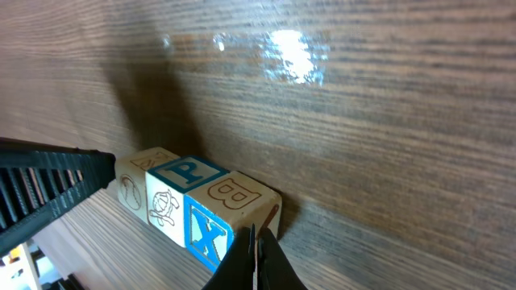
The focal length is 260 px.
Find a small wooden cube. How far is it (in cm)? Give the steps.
Pixel: (234, 202)
Edges: (185, 240), (272, 190)
Apparent size = sqrt((272 - 185)**2 + (240 - 190)**2) = 100 px
Physical size ~ 4.3 cm
Distance = focal length * physical size / apparent size = 260 * 4.3 / 100 = 11.2 cm
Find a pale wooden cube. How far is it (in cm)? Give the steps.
Pixel: (133, 164)
Edges: (125, 206), (152, 148)
Apparent size = sqrt((152 - 125)**2 + (206 - 148)**2) = 64 px
Physical size ~ 3.5 cm
Distance = focal length * physical size / apparent size = 260 * 3.5 / 64 = 14.2 cm
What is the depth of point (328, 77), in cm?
8.9
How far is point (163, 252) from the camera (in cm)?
20.0
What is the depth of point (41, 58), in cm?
25.4
